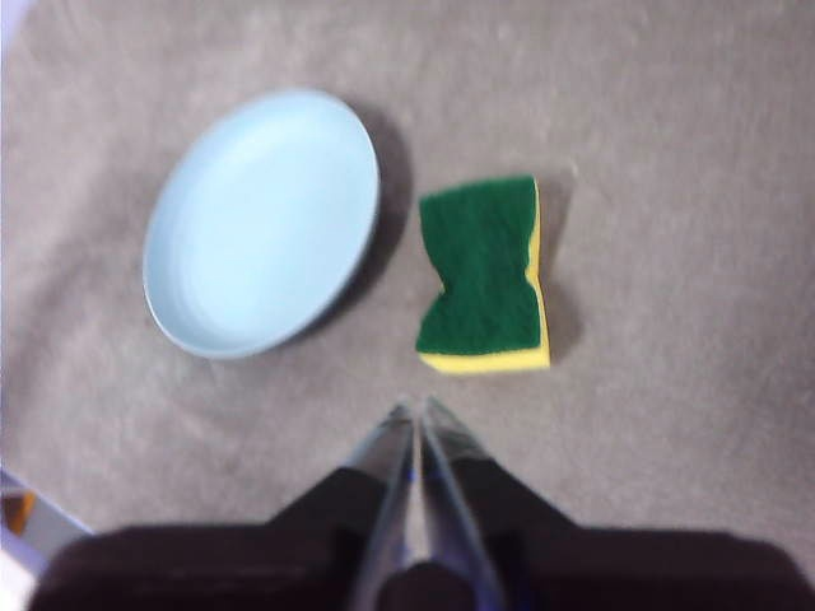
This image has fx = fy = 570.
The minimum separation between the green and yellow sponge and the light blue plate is 38mm.
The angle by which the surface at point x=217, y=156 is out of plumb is 67°.
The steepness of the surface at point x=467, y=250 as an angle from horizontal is 13°.
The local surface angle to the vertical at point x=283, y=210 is 89°.
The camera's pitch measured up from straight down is 33°.
